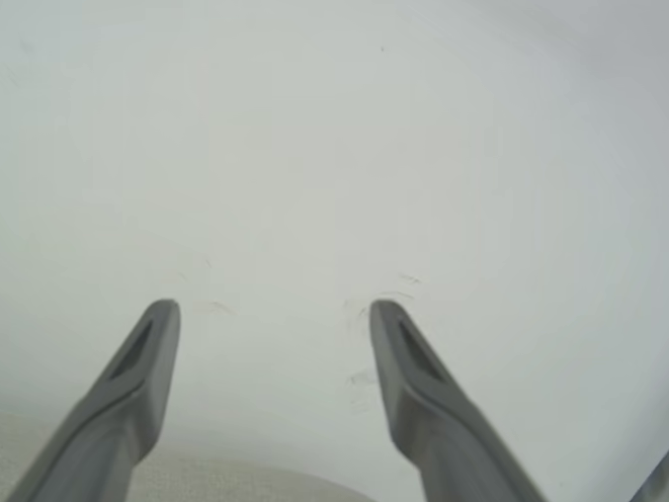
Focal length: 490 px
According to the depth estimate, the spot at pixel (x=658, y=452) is 0.749m from the camera.
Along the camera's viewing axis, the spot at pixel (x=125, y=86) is 0.461m out.
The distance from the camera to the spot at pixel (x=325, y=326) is 0.580m.
